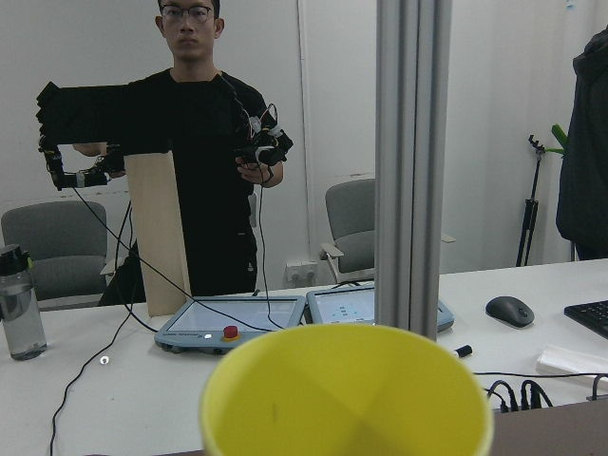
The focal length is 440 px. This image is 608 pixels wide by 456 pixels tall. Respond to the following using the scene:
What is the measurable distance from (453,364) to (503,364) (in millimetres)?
796

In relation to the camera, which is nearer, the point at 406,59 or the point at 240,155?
the point at 406,59

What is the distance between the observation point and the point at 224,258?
4.679ft

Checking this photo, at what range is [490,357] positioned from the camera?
84.7cm

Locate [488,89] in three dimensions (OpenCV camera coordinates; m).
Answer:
(1.032, -0.789, 2.474)

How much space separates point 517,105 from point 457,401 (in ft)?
9.074

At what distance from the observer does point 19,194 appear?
220.5 cm

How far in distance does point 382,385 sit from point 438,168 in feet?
1.023

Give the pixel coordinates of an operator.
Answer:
[200, 142]

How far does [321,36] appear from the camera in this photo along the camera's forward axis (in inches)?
90.29

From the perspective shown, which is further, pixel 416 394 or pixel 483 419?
pixel 416 394

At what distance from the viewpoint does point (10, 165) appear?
7.115 feet

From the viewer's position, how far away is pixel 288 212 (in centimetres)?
249.3

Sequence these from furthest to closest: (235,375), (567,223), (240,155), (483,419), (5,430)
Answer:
1. (567,223)
2. (240,155)
3. (5,430)
4. (235,375)
5. (483,419)

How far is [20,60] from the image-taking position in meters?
2.077

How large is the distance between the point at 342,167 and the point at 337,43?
0.651 meters

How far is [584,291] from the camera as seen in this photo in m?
1.108

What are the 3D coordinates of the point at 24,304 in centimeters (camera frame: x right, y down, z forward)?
(-58.5, 15.4, 92.0)
